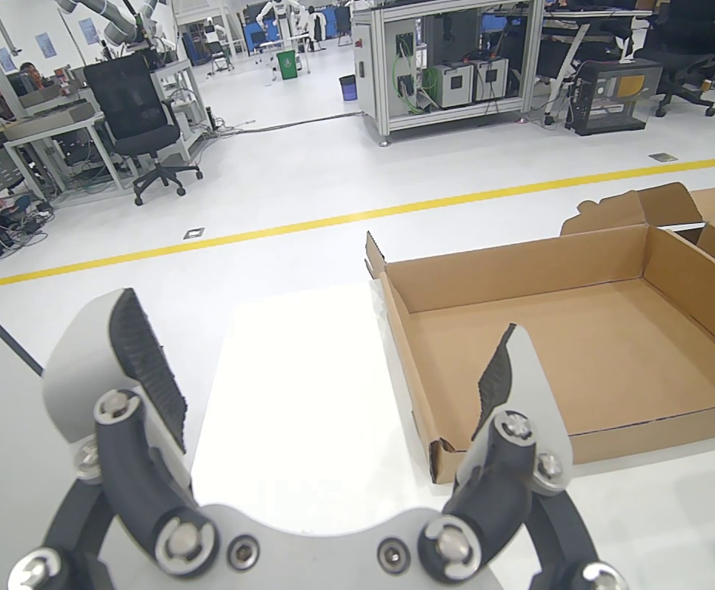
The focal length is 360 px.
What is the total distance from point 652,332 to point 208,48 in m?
7.755

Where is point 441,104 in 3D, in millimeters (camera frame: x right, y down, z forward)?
(692, -1584, 3033)

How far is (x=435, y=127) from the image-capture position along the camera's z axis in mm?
3164

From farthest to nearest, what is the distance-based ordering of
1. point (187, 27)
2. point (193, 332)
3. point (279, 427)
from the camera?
point (187, 27), point (193, 332), point (279, 427)

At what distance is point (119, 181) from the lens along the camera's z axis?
3.004 m

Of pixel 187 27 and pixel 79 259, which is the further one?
pixel 187 27

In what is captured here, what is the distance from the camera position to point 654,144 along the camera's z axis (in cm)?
246.8

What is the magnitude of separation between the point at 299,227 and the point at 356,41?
6.570 ft

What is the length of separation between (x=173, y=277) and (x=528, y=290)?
187.4 cm

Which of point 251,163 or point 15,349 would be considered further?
point 251,163

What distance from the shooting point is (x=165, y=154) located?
10.565 ft

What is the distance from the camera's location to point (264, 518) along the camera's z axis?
27.2 centimetres

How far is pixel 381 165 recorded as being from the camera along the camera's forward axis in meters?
2.723

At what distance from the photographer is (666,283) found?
1.368 feet

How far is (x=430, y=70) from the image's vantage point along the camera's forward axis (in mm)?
3041

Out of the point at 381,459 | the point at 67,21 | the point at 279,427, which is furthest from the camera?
the point at 67,21

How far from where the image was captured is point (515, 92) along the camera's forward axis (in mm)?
3147

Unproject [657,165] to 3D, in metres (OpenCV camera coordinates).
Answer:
(1.825, -0.786, 2.256)

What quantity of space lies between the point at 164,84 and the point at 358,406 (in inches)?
160.35

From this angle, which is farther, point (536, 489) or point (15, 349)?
point (15, 349)

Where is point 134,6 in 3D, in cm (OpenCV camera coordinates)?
(-243.5, -319.6, 354.1)

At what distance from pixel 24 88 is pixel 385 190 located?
402.7 centimetres

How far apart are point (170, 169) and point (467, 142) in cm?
246.7
